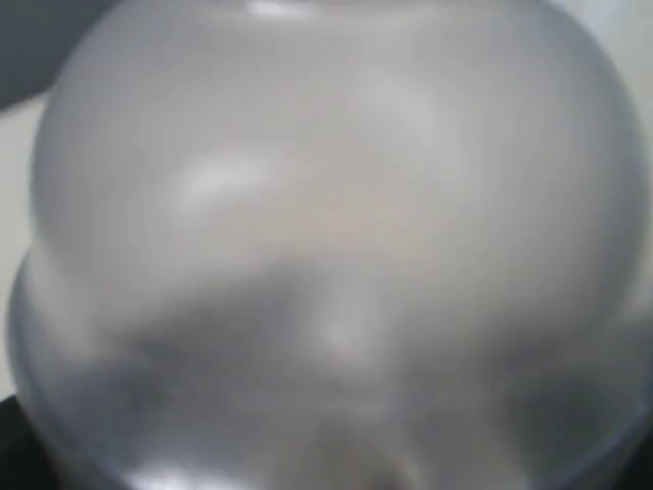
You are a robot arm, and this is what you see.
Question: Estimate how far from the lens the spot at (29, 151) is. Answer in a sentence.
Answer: In this image, the depth of the spot at (29, 151) is roughly 462 millimeters.

